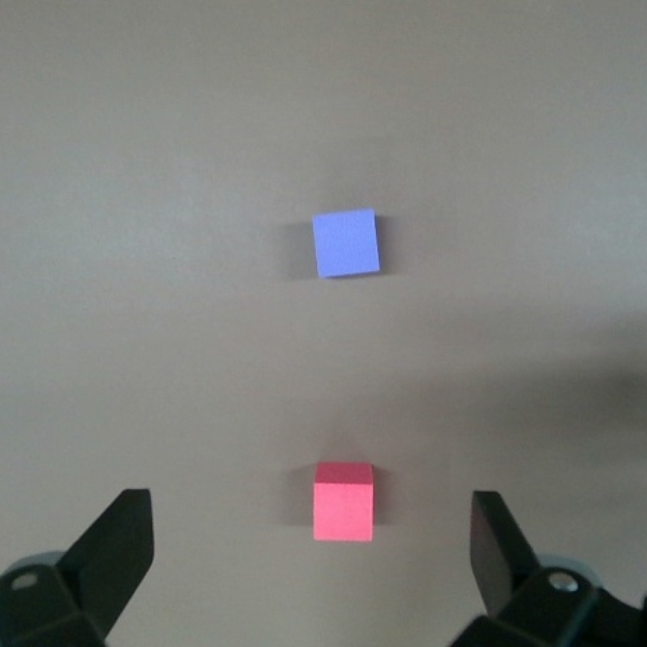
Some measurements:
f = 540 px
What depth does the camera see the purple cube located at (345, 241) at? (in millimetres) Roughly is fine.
Close to 522 millimeters.
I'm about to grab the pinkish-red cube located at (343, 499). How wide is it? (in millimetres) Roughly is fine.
The pinkish-red cube located at (343, 499): about 62 millimeters.
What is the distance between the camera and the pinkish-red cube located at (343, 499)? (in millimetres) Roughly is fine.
Estimated at 555 millimeters.
